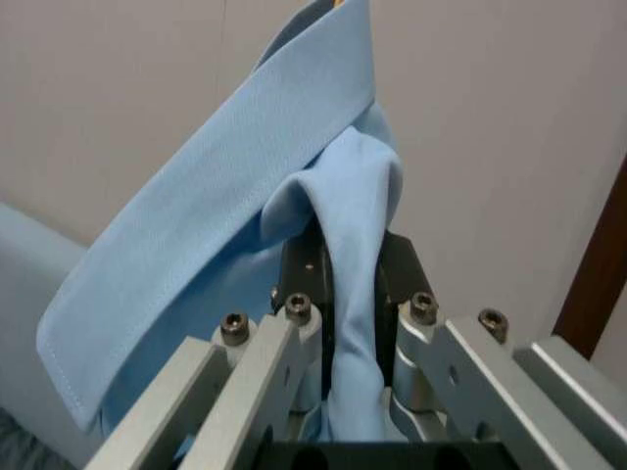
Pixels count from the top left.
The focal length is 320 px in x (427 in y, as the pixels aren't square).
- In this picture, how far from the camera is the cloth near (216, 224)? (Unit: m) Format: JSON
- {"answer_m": 0.128}
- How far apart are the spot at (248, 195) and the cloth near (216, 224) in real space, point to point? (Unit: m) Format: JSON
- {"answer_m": 0.016}
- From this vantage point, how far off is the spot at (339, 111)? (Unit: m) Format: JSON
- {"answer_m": 0.132}
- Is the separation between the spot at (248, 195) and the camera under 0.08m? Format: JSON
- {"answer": false}
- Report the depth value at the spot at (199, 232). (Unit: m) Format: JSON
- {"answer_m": 0.127}
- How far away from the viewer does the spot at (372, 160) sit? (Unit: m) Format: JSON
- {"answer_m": 0.126}
